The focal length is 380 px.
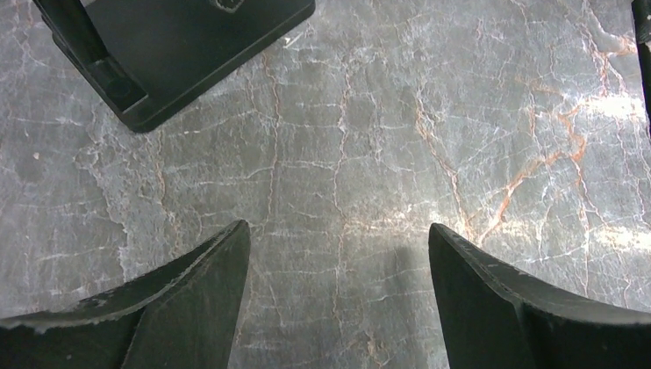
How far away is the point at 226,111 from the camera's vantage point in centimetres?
18.7

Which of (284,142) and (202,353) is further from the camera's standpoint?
(284,142)

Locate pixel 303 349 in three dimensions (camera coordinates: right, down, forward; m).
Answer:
(-0.009, 0.069, 0.159)

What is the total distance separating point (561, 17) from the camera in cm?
20.6

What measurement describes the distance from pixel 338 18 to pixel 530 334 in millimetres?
181

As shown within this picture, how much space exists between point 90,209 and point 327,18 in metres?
0.148

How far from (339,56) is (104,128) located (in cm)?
11.9

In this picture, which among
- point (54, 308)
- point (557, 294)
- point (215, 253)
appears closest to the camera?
point (557, 294)

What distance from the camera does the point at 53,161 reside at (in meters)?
0.178

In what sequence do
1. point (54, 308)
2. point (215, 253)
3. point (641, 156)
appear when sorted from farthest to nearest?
1. point (641, 156)
2. point (54, 308)
3. point (215, 253)

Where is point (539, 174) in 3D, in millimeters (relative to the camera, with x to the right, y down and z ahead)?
(105, -5, 181)

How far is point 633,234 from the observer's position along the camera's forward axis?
0.569ft

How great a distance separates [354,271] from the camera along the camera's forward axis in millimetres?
167

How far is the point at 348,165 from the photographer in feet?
0.591

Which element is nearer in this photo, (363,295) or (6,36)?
(363,295)

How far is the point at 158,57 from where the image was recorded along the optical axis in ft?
0.611

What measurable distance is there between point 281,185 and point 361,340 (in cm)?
7.6

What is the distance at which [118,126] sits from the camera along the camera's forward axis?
0.184 m

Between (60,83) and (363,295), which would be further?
(60,83)

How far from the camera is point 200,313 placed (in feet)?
0.323

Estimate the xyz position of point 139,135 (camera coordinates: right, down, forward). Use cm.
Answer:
(-8.7, -2.3, 18.2)

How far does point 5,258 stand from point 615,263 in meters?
0.272

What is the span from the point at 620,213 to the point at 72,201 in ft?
0.842
